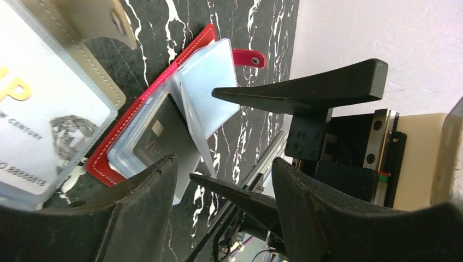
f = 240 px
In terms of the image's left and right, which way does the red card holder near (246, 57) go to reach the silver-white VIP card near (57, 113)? left
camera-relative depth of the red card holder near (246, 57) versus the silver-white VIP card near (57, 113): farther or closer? farther
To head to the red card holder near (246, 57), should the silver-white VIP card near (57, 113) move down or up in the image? up
